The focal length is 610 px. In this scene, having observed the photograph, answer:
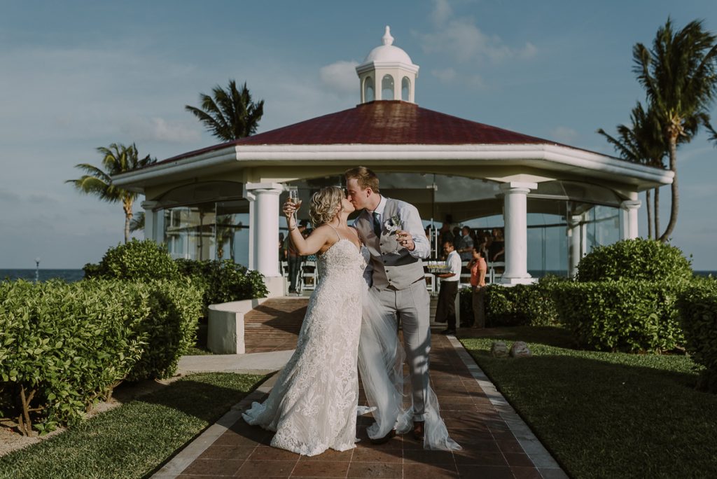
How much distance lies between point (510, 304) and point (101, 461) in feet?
37.6

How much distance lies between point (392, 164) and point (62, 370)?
11609mm

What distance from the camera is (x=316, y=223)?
512cm

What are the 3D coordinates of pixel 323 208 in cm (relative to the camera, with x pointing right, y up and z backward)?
(-28, 25, -500)

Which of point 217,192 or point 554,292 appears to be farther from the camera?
point 217,192

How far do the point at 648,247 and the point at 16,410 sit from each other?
1033cm

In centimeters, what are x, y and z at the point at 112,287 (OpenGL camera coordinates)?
(-297, -58, -741)

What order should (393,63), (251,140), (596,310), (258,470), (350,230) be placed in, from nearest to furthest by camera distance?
(258,470)
(350,230)
(596,310)
(251,140)
(393,63)

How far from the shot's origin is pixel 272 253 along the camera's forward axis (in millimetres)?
16406

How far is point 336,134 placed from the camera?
1784 cm

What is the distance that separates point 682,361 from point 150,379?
25.2 feet

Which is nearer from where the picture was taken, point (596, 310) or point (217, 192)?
point (596, 310)

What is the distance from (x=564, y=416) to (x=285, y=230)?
14062mm

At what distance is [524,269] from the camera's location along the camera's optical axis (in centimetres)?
1636

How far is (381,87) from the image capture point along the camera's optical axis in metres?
22.2

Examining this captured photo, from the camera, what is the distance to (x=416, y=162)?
1585 centimetres

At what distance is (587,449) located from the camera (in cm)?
482

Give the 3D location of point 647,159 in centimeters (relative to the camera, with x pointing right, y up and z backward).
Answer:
(1803, 501, -3831)

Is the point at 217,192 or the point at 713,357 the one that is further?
the point at 217,192

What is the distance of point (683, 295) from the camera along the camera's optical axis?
25.1 ft

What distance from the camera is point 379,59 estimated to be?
2212cm

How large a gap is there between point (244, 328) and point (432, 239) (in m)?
8.28

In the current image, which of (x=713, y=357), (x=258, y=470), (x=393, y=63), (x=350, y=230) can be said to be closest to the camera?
(x=258, y=470)
